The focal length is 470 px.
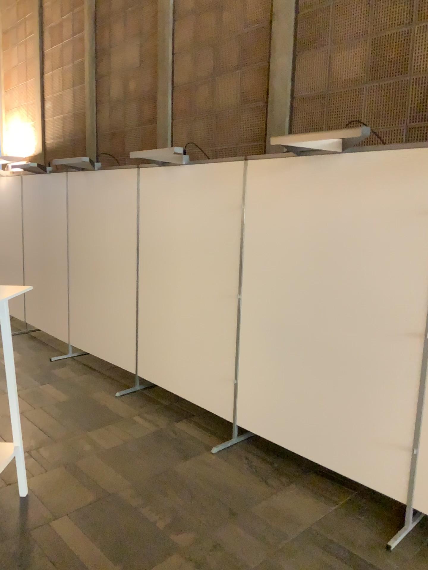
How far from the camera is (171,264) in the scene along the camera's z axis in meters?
3.66

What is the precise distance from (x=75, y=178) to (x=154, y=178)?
1.31 metres

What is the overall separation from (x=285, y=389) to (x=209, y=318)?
30.4 inches

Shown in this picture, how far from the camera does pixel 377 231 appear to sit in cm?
243

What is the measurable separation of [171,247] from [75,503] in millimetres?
1869

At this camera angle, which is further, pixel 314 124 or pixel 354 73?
pixel 314 124

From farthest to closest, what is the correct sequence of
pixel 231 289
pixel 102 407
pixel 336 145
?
1. pixel 102 407
2. pixel 231 289
3. pixel 336 145

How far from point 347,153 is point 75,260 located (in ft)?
10.6

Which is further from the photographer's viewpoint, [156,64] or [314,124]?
[156,64]

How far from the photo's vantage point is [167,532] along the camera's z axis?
2.36 meters

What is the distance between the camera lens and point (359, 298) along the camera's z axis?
253 cm

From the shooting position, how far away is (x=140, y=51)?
4.16m

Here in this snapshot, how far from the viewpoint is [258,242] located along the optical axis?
300 cm

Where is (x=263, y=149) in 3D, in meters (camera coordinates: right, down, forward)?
(0.34, -0.88, 3.21)

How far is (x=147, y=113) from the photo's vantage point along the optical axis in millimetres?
4176

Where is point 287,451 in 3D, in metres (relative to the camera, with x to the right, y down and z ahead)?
(0.48, 1.12, 3.04)

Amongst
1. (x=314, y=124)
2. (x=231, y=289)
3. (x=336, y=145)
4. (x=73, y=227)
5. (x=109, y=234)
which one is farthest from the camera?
(x=73, y=227)

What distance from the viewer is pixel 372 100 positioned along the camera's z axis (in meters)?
2.64

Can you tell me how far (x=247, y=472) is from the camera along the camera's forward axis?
9.61 feet

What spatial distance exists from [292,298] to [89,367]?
2625 millimetres

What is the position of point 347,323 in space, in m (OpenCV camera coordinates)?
(0.74, 0.24, 2.59)

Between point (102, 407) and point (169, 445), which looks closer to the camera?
point (169, 445)

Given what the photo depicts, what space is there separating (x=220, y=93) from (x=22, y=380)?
118 inches
